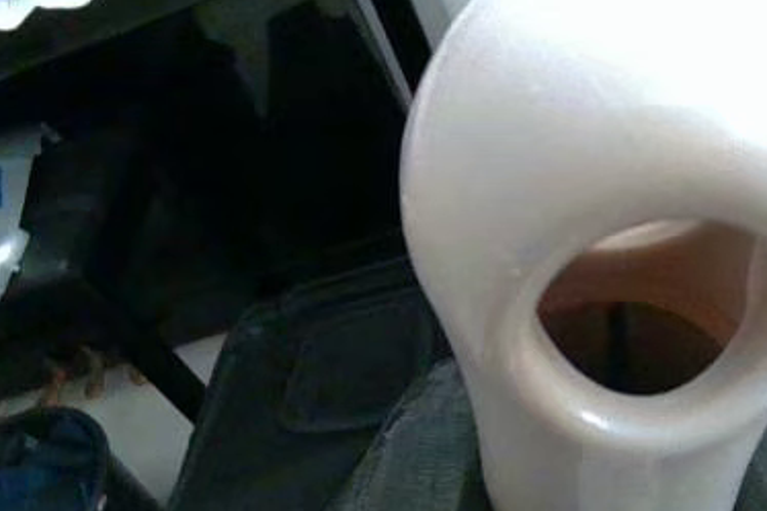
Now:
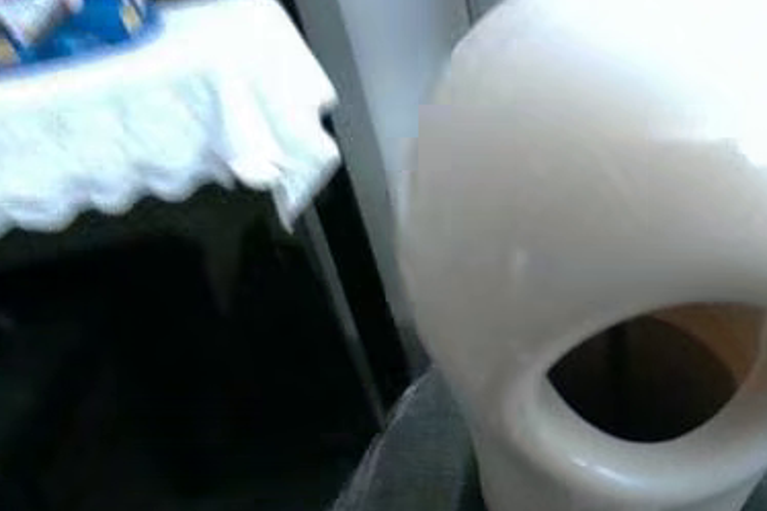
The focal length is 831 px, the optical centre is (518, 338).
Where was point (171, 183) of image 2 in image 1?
out of view
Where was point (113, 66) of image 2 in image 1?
out of view
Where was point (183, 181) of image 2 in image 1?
out of view
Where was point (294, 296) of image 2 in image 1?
[346, 65]
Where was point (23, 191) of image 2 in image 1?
out of view
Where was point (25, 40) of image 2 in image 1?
out of view
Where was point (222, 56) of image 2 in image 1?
out of view
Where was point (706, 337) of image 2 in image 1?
on the gripper
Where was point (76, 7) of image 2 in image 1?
out of view
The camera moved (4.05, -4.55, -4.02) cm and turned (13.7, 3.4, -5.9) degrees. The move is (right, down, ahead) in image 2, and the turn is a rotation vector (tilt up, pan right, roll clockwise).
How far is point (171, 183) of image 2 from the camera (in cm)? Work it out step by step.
Same point in image 1: out of view, so can't triangulate
Depth by eye ≈ 75.2 cm
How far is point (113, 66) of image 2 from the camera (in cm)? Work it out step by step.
Same point in image 1: out of view, so can't triangulate
Depth by eye ≈ 71.9 cm
